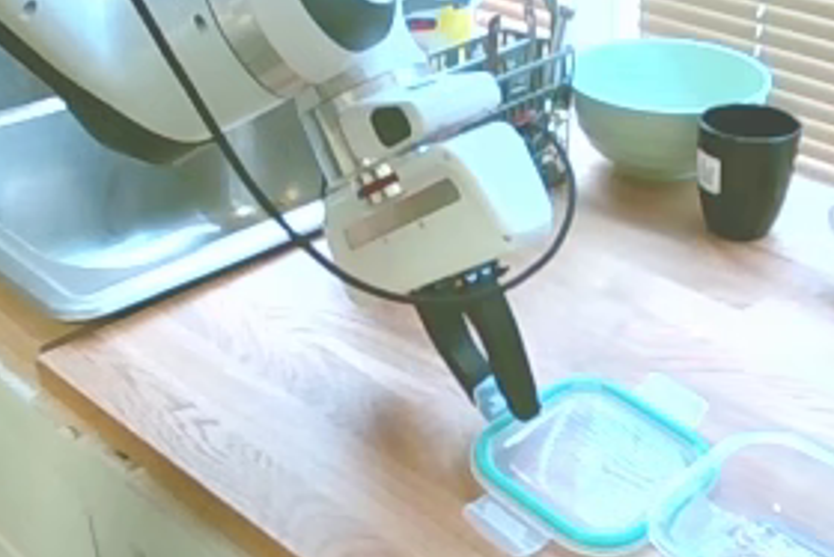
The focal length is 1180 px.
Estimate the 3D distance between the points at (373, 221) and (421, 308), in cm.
6.3
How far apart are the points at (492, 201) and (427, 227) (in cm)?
7.2
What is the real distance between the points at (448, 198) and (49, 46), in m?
0.23
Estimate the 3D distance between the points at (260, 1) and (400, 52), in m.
0.12
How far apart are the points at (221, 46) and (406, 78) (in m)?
0.13
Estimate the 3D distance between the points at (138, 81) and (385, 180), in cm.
15.6
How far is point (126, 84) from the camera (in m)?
0.62
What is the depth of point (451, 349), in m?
0.75
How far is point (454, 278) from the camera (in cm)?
71.8
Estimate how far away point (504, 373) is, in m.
0.72
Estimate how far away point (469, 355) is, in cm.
75.3
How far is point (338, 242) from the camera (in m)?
0.79
